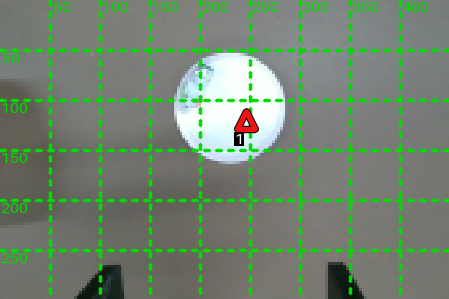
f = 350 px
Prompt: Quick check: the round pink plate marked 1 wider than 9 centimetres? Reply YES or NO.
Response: YES

